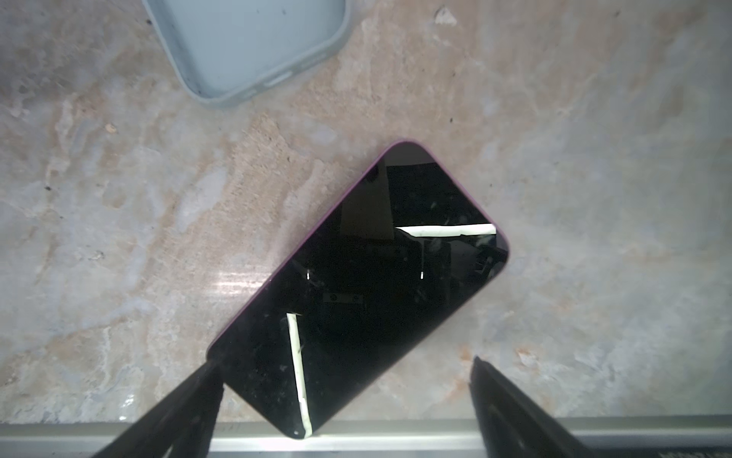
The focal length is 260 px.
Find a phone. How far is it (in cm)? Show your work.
Pixel: (405, 249)
Endpoints: (241, 397), (464, 190)
Size in the image = sqrt((464 - 241)**2 + (397 - 190)**2) = 304 px
Real size ~ 14.5 cm
Distance from the camera = focal length * real size / size in the image = 260 * 14.5 / 304 = 12.4 cm
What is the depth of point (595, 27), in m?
0.101
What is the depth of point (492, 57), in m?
0.105
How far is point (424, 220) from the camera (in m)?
0.110
